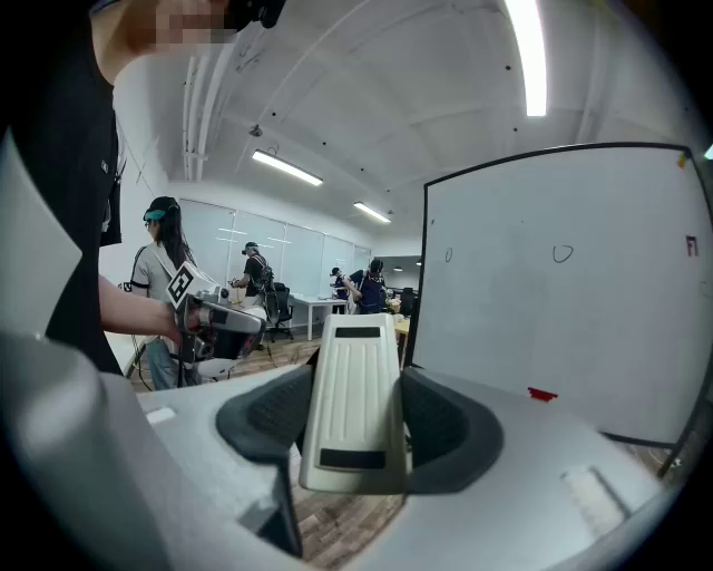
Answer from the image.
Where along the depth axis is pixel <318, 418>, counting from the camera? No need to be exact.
about 7 cm
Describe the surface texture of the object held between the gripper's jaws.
Raised lengthwise ribs
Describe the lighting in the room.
Bright overhead strip lights
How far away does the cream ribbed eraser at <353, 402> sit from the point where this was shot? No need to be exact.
about 8 cm
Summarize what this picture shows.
A gripper holds a pale ribbed object near a large whiteboard in a room where several people are standing and working.
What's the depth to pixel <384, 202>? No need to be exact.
about 494 cm
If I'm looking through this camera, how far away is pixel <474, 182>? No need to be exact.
about 61 cm
